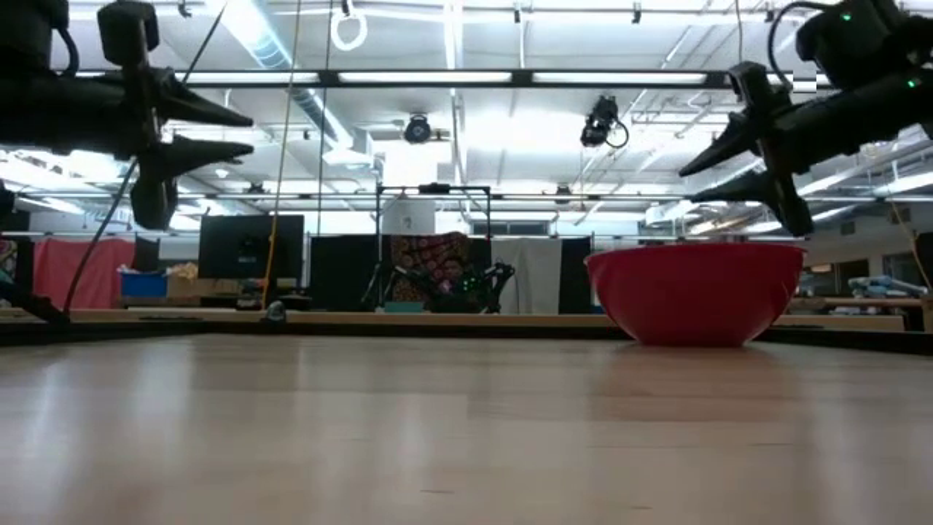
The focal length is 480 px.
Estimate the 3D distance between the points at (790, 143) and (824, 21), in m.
0.125
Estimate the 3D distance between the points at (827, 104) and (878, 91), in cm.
3.7
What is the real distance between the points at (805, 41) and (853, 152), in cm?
12.9
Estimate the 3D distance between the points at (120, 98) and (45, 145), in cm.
7.1
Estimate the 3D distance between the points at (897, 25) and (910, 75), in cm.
5.8
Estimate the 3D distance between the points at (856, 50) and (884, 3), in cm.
5.7
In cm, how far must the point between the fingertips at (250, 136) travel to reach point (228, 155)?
2.7
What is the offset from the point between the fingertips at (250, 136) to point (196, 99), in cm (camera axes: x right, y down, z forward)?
-3.7, -2.6, -2.5
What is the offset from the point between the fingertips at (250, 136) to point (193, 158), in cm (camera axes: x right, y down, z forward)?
-4.0, 2.6, -2.3
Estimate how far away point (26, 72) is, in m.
0.396
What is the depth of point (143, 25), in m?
0.395
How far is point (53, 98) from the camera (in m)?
0.364
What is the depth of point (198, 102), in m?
0.419
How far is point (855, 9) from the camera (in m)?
0.442
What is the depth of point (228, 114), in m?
0.425
